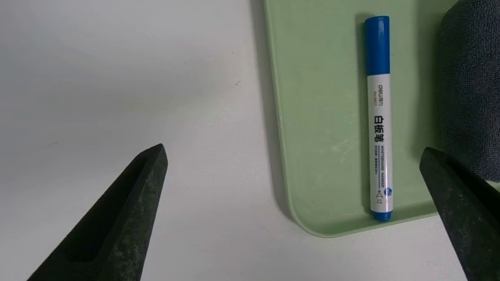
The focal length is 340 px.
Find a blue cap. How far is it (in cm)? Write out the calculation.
Position in the image: (376, 25)
Opposite edges: (376, 16), (377, 74)
Size in the image = √((377 − 376)² + (74 − 16)²) = 58 px
Physical size ≈ 3.7 cm
Distance from the camera = focal length × physical size / size in the image = 340 × 3.7 / 58 = 21.7 cm
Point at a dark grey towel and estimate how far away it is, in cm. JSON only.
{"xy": [484, 70], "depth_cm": 22.0}
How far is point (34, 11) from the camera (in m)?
0.198
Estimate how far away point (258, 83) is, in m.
0.232
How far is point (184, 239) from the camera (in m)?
0.241
